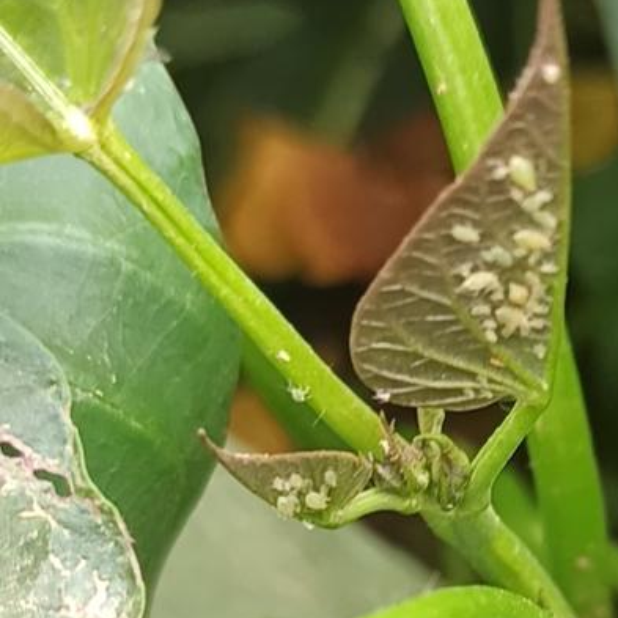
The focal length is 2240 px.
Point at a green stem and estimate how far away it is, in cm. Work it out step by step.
Location: (236, 293)
Edges: (101, 132), (375, 450)
Size in pixels = √((375 - 101)² + (450 - 132)²) = 420 px
True size ≈ 2.4 cm
Distance from the camera = focal length × true size / size in pixels = 2240 × 2.4 / 420 = 12.8 cm
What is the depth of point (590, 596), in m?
0.17
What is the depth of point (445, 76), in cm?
14.5
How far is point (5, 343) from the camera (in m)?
0.14
